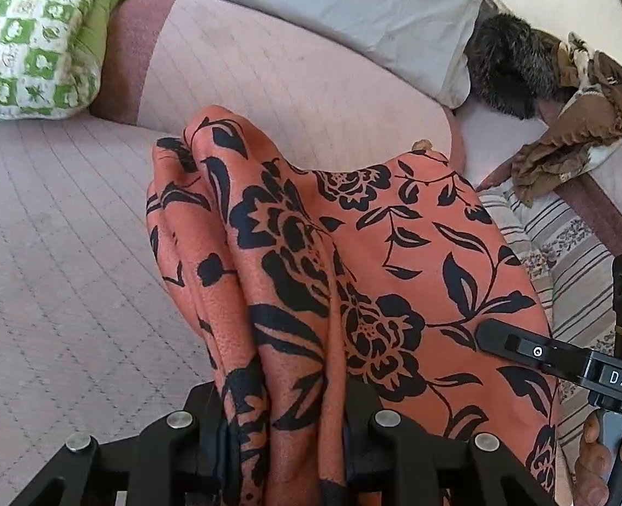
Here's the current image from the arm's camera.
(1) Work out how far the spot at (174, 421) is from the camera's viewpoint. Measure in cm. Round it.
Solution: 7 cm.
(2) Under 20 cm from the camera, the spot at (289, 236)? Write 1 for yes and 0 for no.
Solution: 1
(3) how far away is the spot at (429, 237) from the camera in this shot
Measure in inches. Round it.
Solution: 7 in.
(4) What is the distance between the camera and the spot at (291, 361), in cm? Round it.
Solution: 8 cm.
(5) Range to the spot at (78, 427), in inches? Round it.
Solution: 6 in.
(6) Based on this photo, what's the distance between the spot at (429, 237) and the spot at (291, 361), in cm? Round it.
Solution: 14 cm.
